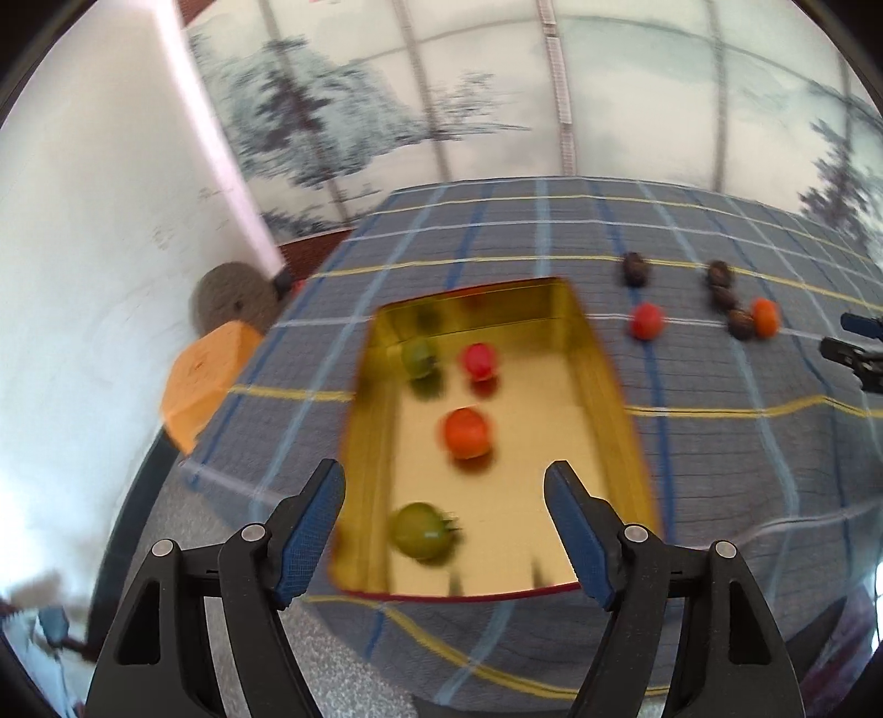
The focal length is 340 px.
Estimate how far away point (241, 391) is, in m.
0.342
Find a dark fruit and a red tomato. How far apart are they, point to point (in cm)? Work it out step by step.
Dark fruit: pixel (636, 270), depth ~ 30.0 cm
Red tomato: pixel (467, 429), depth ~ 21.7 cm
Gap in the image plane ~ 23.4 cm
Depth gap = 30.0 - 21.7 = 8.3 cm
Distance = sqrt(gap in the image plane**2 + depth gap**2) = sqrt(23.4**2 + 8.3**2) = 24.8 cm
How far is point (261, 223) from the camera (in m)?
1.433
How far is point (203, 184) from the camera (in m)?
1.112
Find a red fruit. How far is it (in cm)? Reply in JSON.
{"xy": [648, 320], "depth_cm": 25.1}
